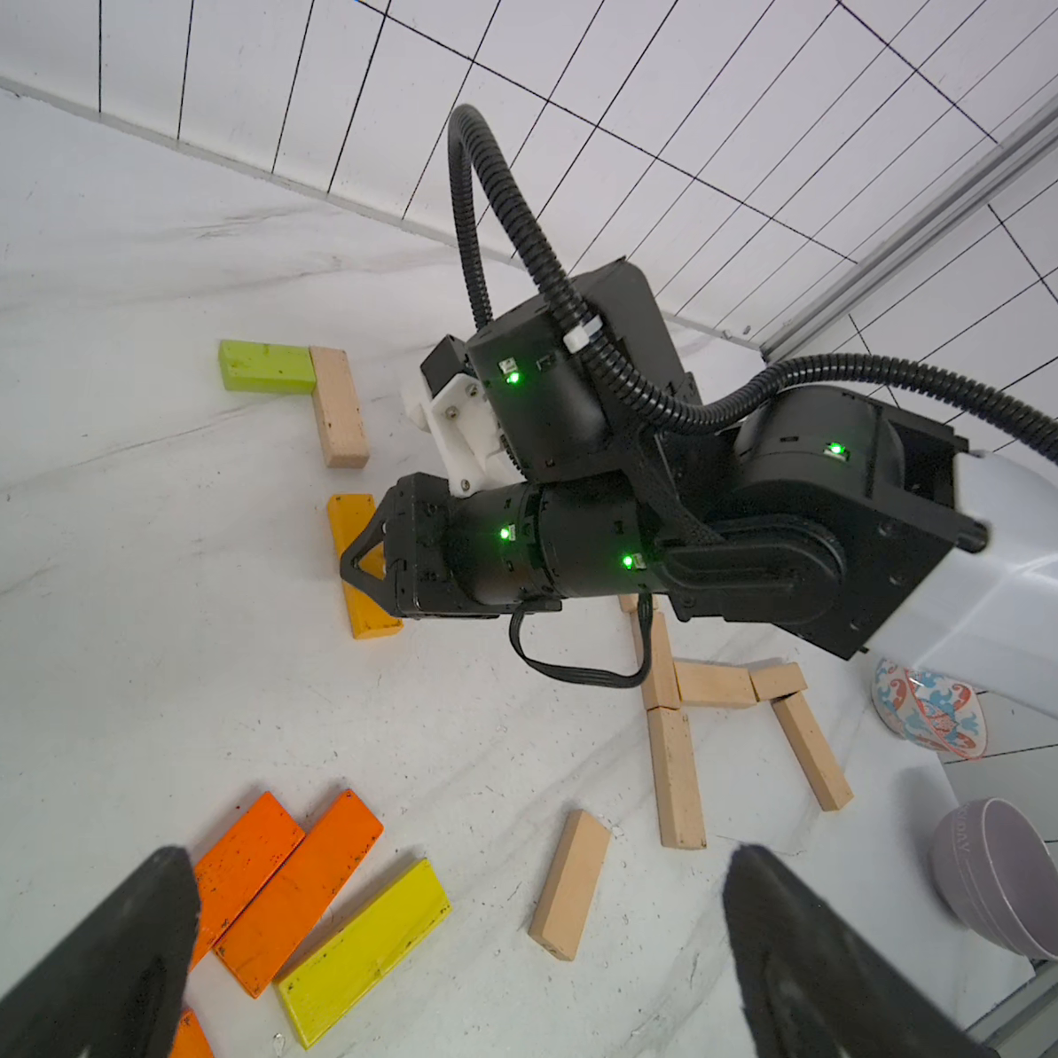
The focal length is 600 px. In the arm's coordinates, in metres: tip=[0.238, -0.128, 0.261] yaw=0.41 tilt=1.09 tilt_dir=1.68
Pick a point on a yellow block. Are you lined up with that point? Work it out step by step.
Yellow block: pixel (392, 925)
Spot straight below the gripper: (191, 906)
Gap right in the image ≈ 0.096 m
Gap up in the image ≈ -0.007 m
Image right, in the arm's axes = (cos(yaw), sin(yaw)) = (cos(0.41), sin(0.41)) = (0.917, 0.399)
Image up, in the arm's axes = (-sin(yaw), cos(yaw)) = (-0.399, 0.917)
Move = gap right * image right + gap up * image up = 0.096 * (0.917, 0.399) + (-0.007) * (-0.399, 0.917) = (0.091, 0.032) m
New position = tip + move = (0.238, -0.128) + (0.091, 0.032) = (0.329, -0.096) m
Length of the move = sqrt(0.091^2 + 0.032^2) = 0.096 m
Lined up (within 0.02 m)? 0.096 >= 0.02, so no
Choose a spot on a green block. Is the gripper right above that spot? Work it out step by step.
Green block: pixel (262, 367)
Spot straight below the gripper: (191, 906)
Gap right in the image ≈ -0.019 m (measured in the arm's xy plane; from this camera angle, the point appears right of the landing spot)
Gap up in the image ≈ 0.295 m
Image right, in the arm's axes = (cos(yaw), sin(yaw)) = (cos(0.41), sin(0.41)) = (0.917, 0.399)
Image up, in the arm's axes = (-sin(yaw), cos(yaw)) = (-0.399, 0.917)
Move = gap right * image right + gap up * image up = -0.019 * (0.917, 0.399) + 0.295 * (-0.399, 0.917) = (-0.135, 0.263) m
New position = tip + move = (0.238, -0.128) + (-0.135, 0.263) = (0.103, 0.135) m
Length of the move = sqrt((-0.135)^2 + 0.263^2) = 0.296 m
Lined up (within 0.02 m)? 0.296 >= 0.02, so no
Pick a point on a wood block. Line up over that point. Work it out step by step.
Wood block: pixel (268, 933)
Spot straight below the gripper: (191, 906)
Gap right in the image ≈ 0.034 m
Gap up in the image ≈ -0.009 m
Image right, in the arm's axes = (cos(yaw), sin(yaw)) = (cos(0.41), sin(0.41)) = (0.917, 0.399)
Image up, in the arm's axes = (-sin(yaw), cos(yaw)) = (-0.399, 0.917)
Move = gap right * image right + gap up * image up = 0.034 * (0.917, 0.399) + (-0.009) * (-0.399, 0.917) = (0.035, 0.005) m
New position = tip + move = (0.238, -0.128) + (0.035, 0.005) = (0.273, -0.123) m
Length of the move = sqrt(0.035^2 + 0.005^2) = 0.035 m
Lined up already (within 0.02 m)? 0.035 >= 0.02, so no
